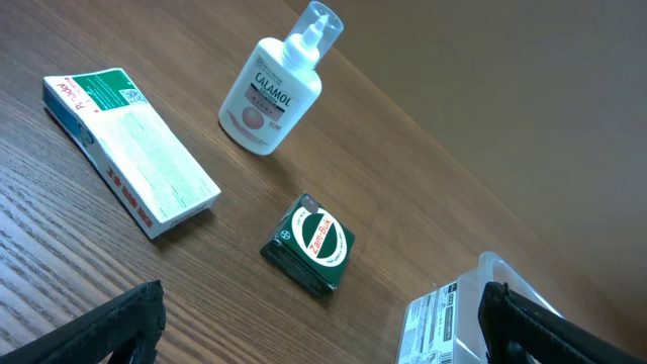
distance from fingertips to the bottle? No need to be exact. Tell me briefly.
Straight-line range from the fingertips to the bottle: 8 inches.
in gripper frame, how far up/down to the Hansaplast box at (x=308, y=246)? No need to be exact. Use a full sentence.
The TCP, moving up or down in gripper coordinates to center on the Hansaplast box at (x=308, y=246), needs to go 3 inches down.
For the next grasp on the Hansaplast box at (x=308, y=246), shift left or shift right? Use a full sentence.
For alignment with the Hansaplast box at (x=308, y=246), the direction of travel is left.
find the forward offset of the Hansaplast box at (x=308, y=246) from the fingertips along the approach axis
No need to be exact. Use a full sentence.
Only counting the approach direction, the Hansaplast box at (x=308, y=246) is forward of the fingertip plane by 5 inches.
